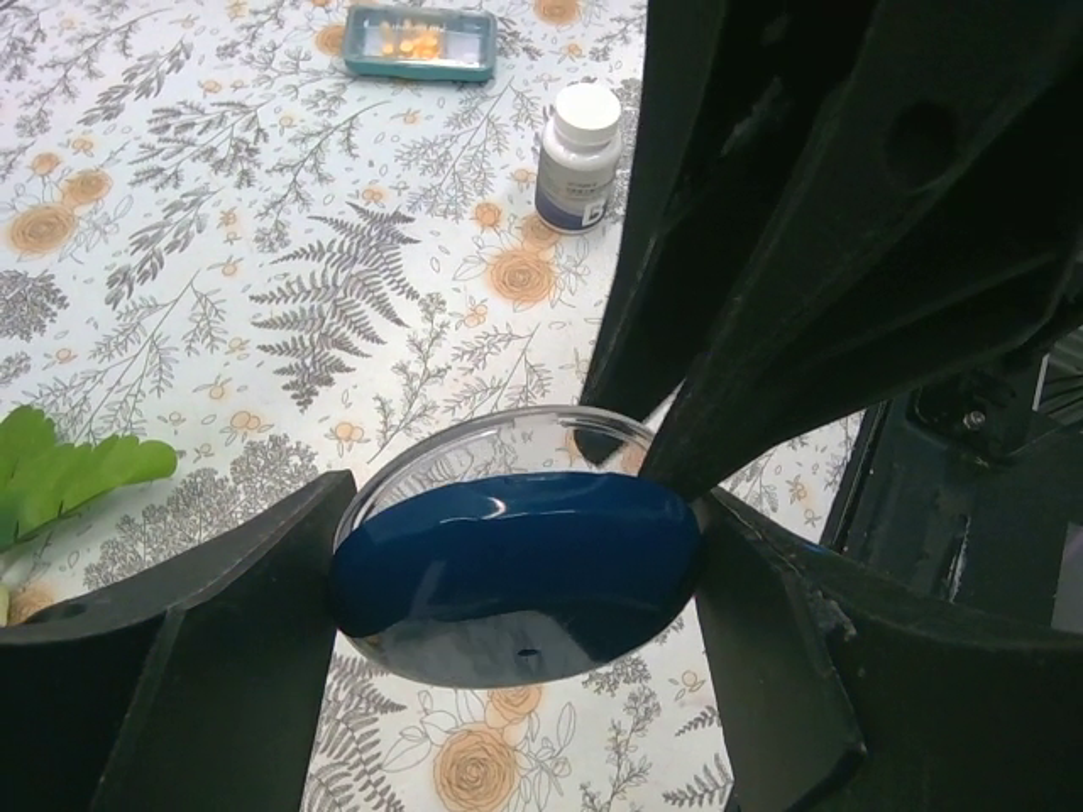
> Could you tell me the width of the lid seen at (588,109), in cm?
3.8 centimeters
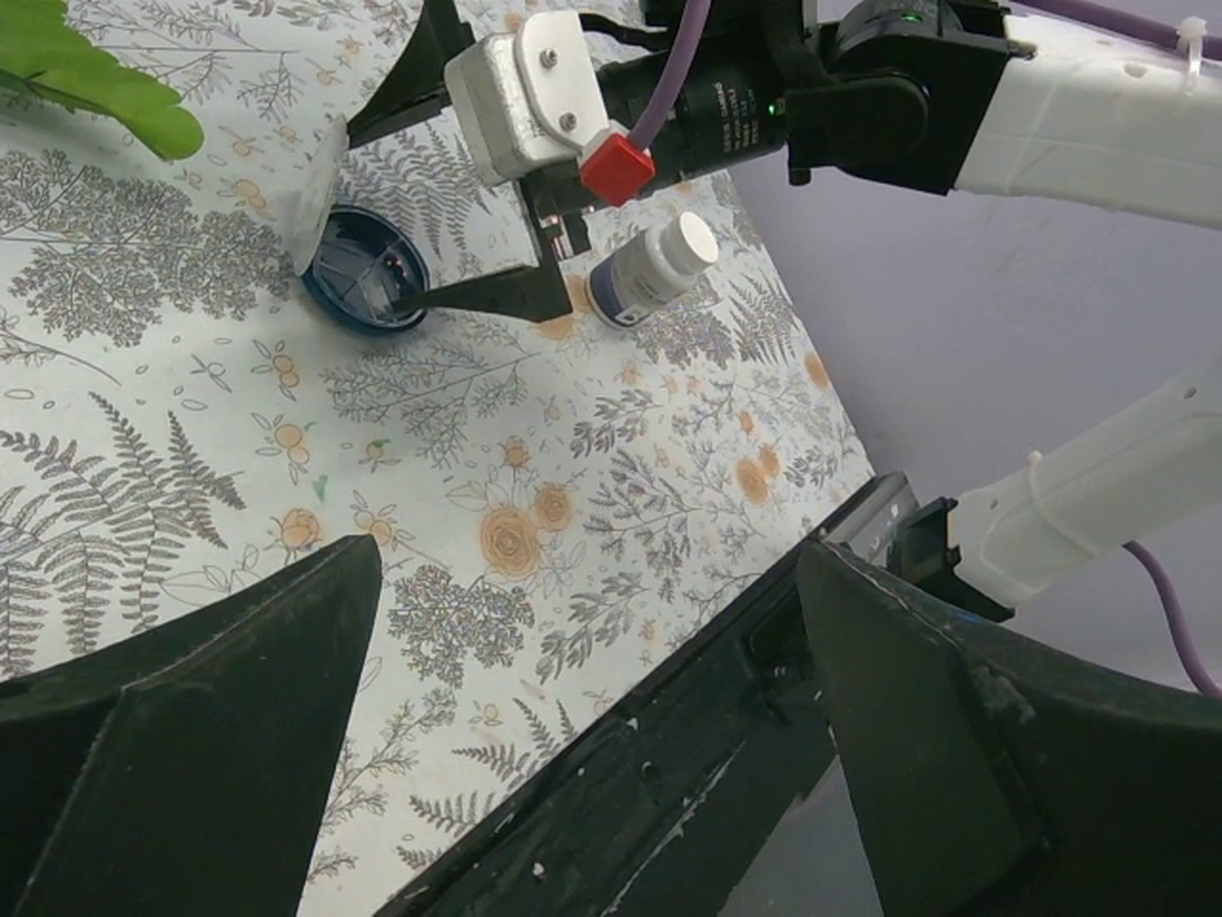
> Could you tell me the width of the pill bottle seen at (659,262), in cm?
4.7 centimeters
